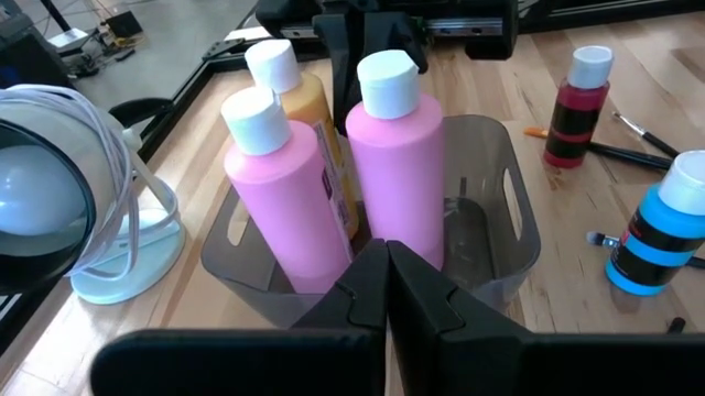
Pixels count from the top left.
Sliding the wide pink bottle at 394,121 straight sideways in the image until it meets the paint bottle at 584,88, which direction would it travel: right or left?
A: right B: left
A
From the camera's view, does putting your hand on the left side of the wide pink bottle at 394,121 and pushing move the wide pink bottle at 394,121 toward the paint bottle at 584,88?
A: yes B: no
A
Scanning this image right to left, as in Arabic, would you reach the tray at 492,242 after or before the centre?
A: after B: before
B
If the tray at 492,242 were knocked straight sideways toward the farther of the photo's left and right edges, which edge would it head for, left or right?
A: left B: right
A
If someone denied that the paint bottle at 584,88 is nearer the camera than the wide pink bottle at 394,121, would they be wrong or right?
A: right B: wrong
A
